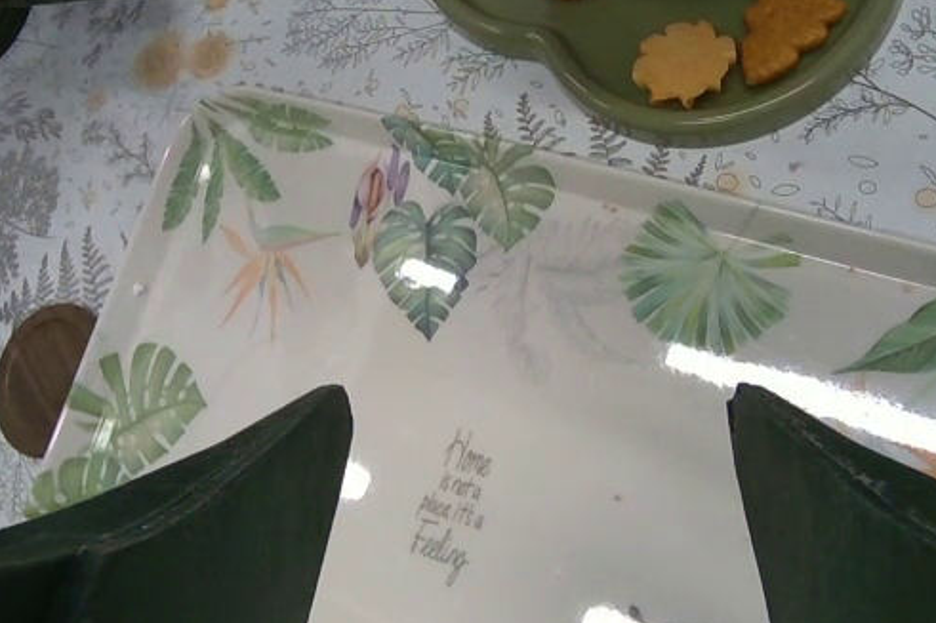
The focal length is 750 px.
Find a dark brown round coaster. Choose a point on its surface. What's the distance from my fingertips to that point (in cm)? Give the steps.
Where the fingertips would meet: pixel (538, 402), depth ≈ 14.9 cm
Dark brown round coaster: pixel (39, 362), depth ≈ 43.6 cm
Ahead = object depth - fingertip depth = 43.6 - 14.9 = 28.7 cm
Right of the fingertips ≈ -29.7 cm
Down from the fingertips ≈ 1.5 cm
Distance = √(ahead² + right² + down²) = √(28.7² + (-29.7)² + 1.5²) = 41.3 cm
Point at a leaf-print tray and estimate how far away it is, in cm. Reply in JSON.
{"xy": [538, 324], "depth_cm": 33.2}
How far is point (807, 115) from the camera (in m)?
0.313
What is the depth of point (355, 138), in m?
0.387
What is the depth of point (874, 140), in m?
0.303
